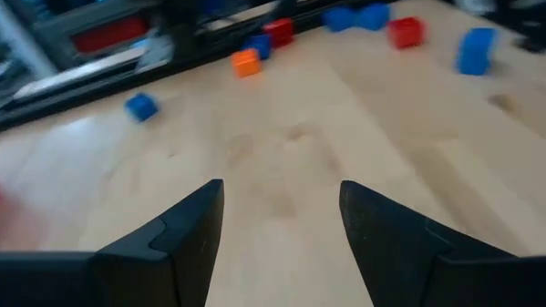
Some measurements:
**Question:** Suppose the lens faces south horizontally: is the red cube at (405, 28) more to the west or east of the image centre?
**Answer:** west

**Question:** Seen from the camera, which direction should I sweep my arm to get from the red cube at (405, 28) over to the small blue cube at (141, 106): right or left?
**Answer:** left

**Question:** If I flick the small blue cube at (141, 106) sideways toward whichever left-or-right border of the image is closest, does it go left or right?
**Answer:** left

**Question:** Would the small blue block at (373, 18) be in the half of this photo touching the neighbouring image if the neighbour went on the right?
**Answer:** yes

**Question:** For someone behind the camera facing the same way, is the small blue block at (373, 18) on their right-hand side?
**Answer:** yes

